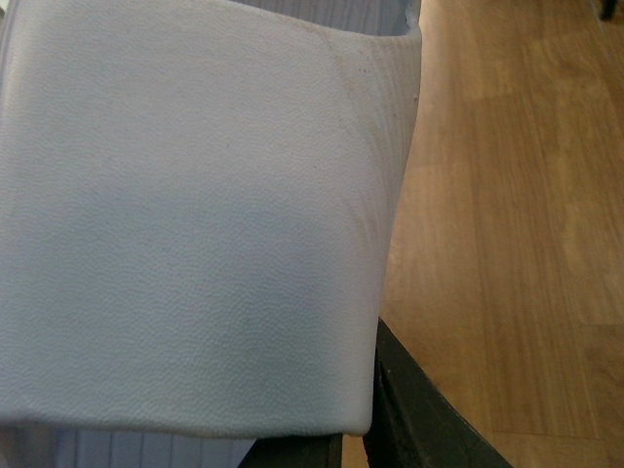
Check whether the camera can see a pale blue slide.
Yes
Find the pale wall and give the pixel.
Pale wall not found
